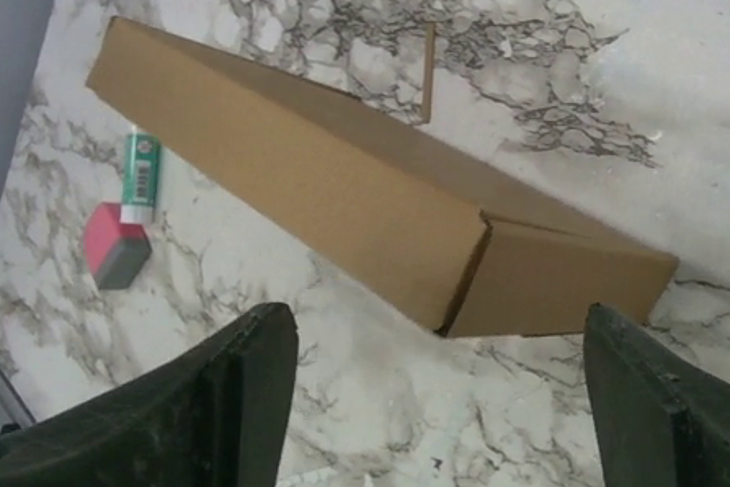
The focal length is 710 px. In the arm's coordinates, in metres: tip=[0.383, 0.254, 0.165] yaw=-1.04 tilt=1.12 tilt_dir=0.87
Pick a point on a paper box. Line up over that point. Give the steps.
Paper box: at (485, 257)
Going straight down, the gripper lands at: (678, 320)
Gap right in the image: about 0.000 m
Gap up in the image: about 0.014 m
Image right, in the arm's axes = (cos(yaw), sin(yaw)) = (cos(-1.04), sin(-1.04)) = (0.506, -0.862)
Image up, in the arm's axes = (-sin(yaw), cos(yaw)) = (0.862, 0.506)
Move = gap right * image right + gap up * image up = 0.000 * (0.506, -0.862) + 0.014 * (0.862, 0.506) = (0.012, 0.007) m
Target = tip + move = (0.383, 0.254) + (0.012, 0.007) = (0.395, 0.261) m
Distance to move = sqrt(0.012^2 + 0.007^2) = 0.014 m
Already lined up (within 0.02 m)? 0.014 < 0.02, so yes
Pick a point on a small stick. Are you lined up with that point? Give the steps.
Small stick: at (427, 85)
Going straight down, the gripper lands at: (678, 320)
Gap right in the image: about -0.117 m
Gap up in the image: about 0.116 m
Image right, in the arm's axes = (cos(yaw), sin(yaw)) = (cos(-1.04), sin(-1.04)) = (0.506, -0.862)
Image up, in the arm's axes = (-sin(yaw), cos(yaw)) = (0.862, 0.506)
Move = gap right * image right + gap up * image up = -0.117 * (0.506, -0.862) + 0.116 * (0.862, 0.506) = (0.041, 0.160) m
Target = tip + move = (0.383, 0.254) + (0.041, 0.160) = (0.424, 0.414) m
Distance to move = sqrt(0.041^2 + 0.160^2) = 0.165 m
Lined up (within 0.02 m)? 0.165 >= 0.02, so no
